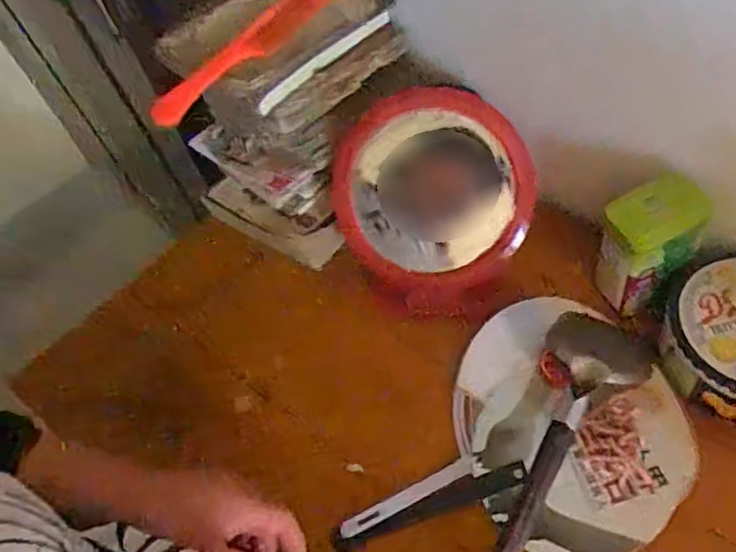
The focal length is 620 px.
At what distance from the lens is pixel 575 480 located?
1.711 feet

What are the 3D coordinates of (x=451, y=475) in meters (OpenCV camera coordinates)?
(0.075, 0.174, 0.549)

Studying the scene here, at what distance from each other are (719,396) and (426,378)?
27.1 centimetres

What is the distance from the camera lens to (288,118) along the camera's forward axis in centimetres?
61.5

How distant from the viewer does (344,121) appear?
0.649 meters

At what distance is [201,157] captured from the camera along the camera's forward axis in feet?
2.373

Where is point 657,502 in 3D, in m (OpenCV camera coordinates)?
(0.239, 0.188, 0.494)

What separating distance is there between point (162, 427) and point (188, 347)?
0.283 feet

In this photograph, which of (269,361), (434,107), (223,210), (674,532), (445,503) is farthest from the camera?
(223,210)

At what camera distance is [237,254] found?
2.375ft

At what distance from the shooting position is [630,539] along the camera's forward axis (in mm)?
484

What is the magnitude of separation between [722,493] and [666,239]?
0.218 m

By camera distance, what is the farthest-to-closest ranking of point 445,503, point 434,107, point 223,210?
1. point 223,210
2. point 434,107
3. point 445,503

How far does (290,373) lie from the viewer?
0.664 metres

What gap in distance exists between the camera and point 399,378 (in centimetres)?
63.7

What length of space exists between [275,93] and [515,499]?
42.5 cm

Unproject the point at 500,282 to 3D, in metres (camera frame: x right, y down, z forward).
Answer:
(0.138, 0.007, 0.630)

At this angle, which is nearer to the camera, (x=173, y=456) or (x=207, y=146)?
(x=173, y=456)

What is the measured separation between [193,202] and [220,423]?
0.269 m

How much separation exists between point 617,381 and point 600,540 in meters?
0.128

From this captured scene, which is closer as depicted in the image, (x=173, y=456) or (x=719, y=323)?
(x=719, y=323)

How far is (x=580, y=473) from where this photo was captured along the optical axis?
523 millimetres

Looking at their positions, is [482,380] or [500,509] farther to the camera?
[482,380]
